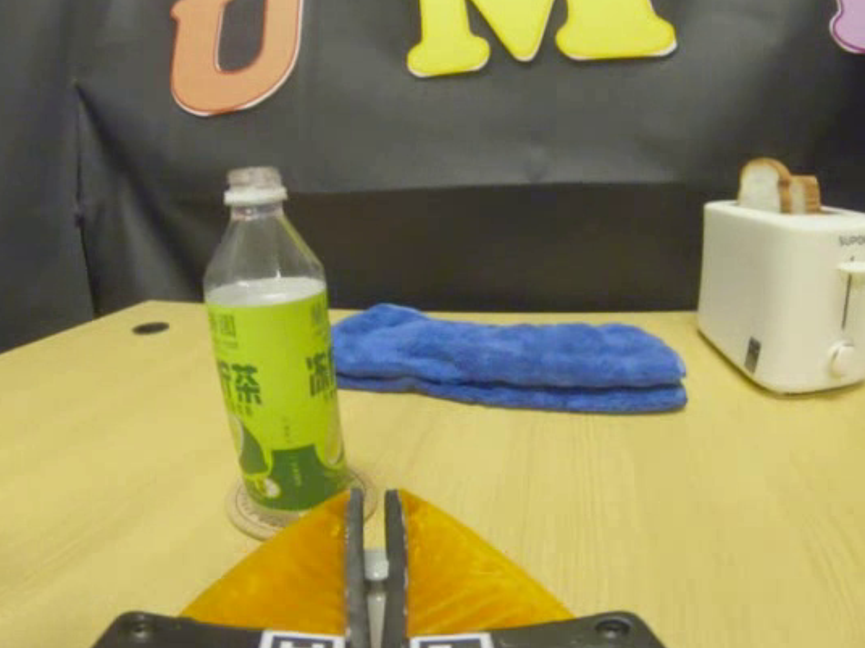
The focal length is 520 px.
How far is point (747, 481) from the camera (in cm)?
22.9
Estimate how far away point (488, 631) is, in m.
0.069
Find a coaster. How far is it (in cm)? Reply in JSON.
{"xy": [257, 519], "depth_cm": 24.5}
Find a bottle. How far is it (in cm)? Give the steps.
Pixel: (265, 278)
Endpoints: (215, 354), (330, 335)
Span in pixels = sqrt((330 - 215)**2 + (354 - 335)**2) = 117 px
Actual span ~ 5.1 cm
Depth = focal length * actual span / span in pixels = 520 * 5.1 / 117 = 22.7 cm
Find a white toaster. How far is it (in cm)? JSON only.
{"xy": [796, 266], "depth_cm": 30.3}
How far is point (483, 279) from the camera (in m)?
0.676
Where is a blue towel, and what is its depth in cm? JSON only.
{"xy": [530, 366], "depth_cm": 39.7}
